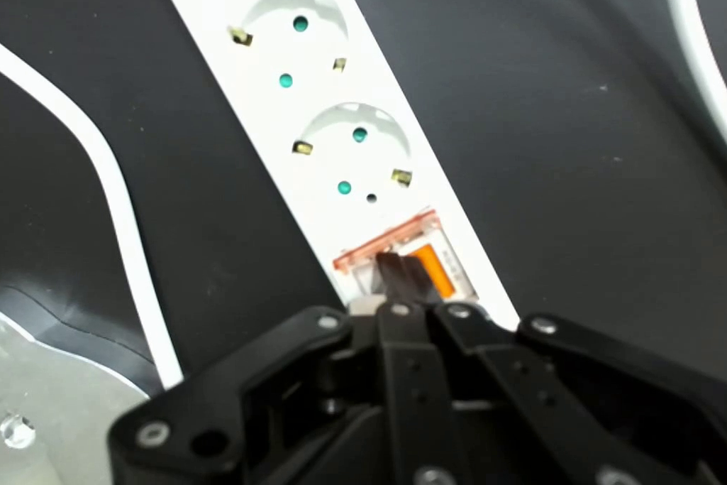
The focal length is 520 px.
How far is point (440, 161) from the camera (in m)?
0.200
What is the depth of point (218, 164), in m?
0.209
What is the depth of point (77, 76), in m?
0.209
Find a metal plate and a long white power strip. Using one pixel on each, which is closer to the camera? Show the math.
Metal plate: at (0, 380), depth ~ 21.7 cm
Long white power strip: at (280, 31), depth ~ 19.4 cm
Comparison: 19.4 < 21.7
Answer: long white power strip
